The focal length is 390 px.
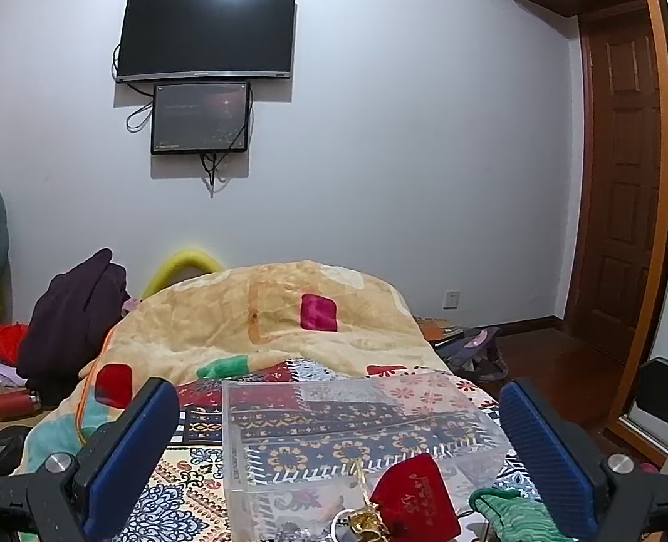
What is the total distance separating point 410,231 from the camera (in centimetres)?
180.3

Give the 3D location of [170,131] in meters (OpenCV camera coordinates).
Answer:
(-0.641, -0.547, 1.343)

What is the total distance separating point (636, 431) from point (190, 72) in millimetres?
2190

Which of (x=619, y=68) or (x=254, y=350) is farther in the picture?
(x=619, y=68)

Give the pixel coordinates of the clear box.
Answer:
[340,431]

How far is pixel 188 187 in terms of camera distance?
58.76 inches

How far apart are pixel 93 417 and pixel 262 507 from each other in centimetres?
48.3

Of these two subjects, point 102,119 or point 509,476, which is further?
point 102,119

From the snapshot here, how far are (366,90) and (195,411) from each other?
152.9 centimetres

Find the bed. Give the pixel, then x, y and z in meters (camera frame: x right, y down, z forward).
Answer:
(277, 318), at (-0.120, 0.103, 0.817)

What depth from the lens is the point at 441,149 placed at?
173.8cm

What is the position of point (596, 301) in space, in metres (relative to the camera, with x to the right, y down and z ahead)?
(1.515, 0.176, 1.845)

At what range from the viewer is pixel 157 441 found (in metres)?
0.090

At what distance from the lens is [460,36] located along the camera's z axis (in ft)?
5.298

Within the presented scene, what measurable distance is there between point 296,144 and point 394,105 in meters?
0.488

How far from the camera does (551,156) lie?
1918mm

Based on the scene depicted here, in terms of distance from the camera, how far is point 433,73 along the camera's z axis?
64.16 inches

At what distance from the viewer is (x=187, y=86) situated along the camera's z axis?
1.314 meters

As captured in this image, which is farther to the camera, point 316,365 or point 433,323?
point 433,323
